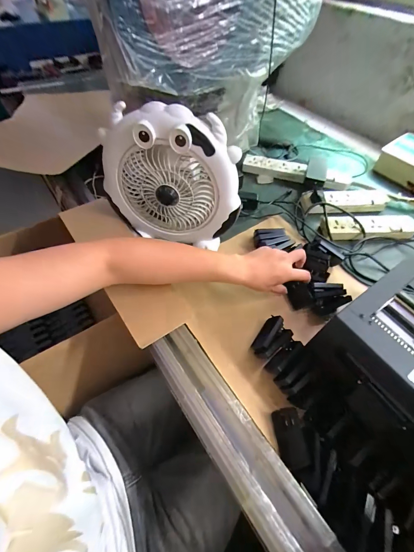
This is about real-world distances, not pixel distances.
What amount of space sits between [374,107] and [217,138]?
75.1 centimetres

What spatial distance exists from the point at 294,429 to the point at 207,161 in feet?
1.434

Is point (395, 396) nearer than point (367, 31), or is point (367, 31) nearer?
point (395, 396)

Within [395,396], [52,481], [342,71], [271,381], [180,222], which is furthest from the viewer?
[342,71]

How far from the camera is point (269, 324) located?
449 millimetres

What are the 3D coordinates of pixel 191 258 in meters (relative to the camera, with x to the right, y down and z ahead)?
(-0.026, -0.028, 0.408)

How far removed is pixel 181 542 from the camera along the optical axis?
0.389 m

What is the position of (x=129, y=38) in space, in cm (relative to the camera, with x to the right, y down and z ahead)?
(-11.6, -35.6, 37.7)

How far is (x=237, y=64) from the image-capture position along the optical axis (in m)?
0.475

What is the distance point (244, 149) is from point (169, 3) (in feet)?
1.306

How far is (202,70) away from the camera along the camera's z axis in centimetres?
45.0

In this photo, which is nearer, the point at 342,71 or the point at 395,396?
the point at 395,396

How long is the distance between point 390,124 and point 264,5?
0.639 meters

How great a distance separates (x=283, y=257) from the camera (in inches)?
17.30

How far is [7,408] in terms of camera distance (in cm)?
25.5

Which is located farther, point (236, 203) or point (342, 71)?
point (342, 71)

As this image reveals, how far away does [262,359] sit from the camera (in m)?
0.434

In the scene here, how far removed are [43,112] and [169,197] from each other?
0.903m

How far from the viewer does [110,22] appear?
36.9 cm

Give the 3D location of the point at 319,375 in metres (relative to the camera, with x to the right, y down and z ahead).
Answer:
(0.166, 0.146, 0.360)

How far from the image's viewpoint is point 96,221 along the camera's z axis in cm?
57.4

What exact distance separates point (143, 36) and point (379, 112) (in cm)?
81.0

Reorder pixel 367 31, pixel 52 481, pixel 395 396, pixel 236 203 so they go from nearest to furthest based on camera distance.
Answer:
pixel 52 481 < pixel 395 396 < pixel 236 203 < pixel 367 31
